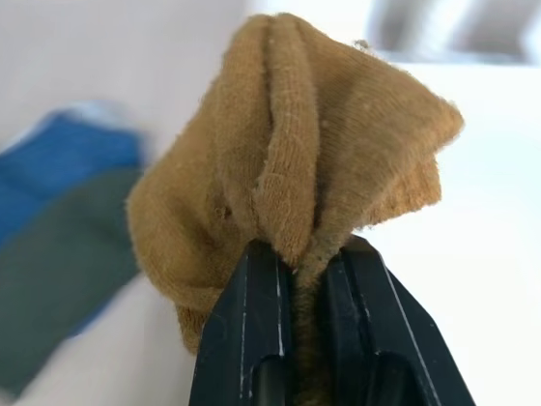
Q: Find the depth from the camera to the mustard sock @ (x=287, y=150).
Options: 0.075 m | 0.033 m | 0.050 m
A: 0.075 m
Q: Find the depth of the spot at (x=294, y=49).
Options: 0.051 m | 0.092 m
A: 0.092 m
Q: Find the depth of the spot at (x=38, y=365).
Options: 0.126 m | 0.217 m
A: 0.217 m
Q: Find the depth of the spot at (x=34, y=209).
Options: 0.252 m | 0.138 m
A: 0.252 m
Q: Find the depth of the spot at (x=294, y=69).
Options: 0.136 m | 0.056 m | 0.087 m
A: 0.087 m
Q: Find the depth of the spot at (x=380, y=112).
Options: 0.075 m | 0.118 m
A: 0.075 m
